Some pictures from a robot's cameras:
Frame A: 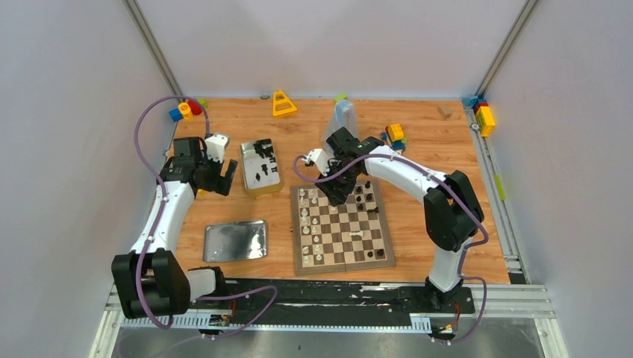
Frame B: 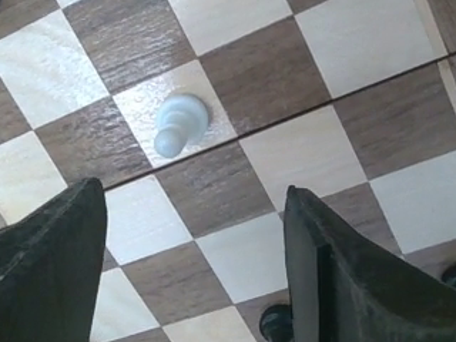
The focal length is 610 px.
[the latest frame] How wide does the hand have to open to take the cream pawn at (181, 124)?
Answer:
0.6 inches
